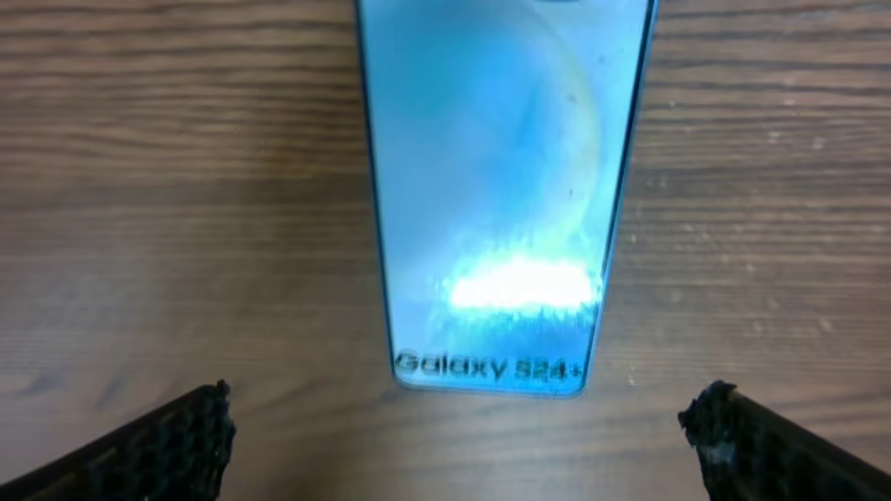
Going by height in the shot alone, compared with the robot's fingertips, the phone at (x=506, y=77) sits higher.
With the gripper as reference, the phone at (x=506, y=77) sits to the right.
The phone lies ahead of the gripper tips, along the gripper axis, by 5.7cm.
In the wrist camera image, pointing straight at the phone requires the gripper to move up.
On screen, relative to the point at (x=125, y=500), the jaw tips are higher.
